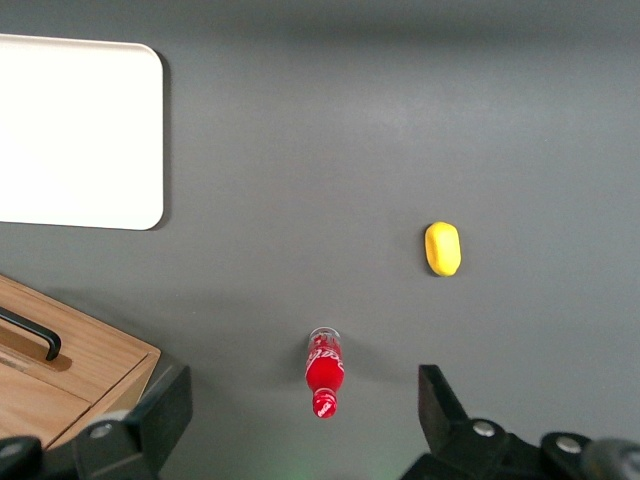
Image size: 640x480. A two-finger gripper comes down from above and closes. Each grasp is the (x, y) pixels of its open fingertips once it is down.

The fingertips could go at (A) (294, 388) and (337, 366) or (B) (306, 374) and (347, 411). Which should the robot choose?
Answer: B

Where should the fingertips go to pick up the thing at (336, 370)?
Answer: [[304, 391], [344, 388]]

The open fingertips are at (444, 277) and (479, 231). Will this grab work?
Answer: No

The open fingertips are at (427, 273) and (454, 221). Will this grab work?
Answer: Yes

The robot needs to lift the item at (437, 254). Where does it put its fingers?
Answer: [[430, 273], [451, 220]]

